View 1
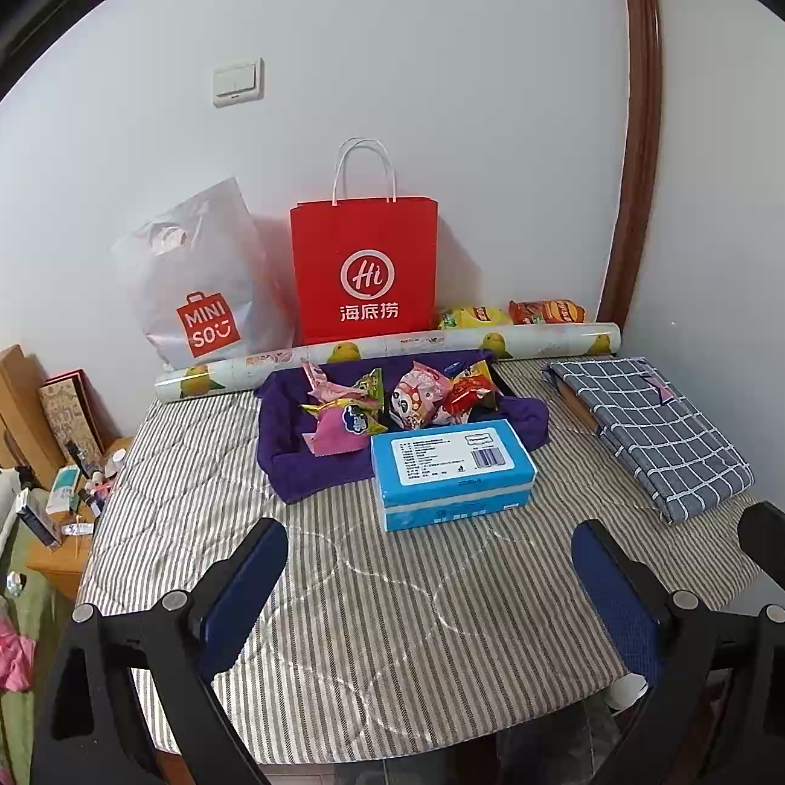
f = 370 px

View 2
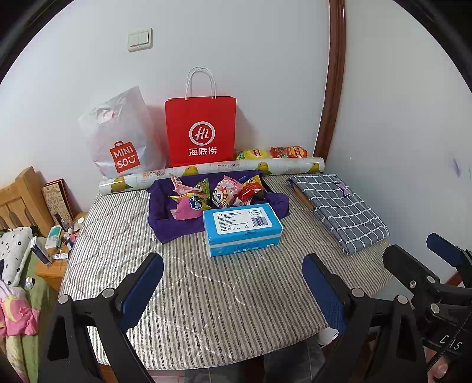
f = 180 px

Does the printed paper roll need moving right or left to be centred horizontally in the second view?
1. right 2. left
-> 1
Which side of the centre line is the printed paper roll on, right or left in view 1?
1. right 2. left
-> 1
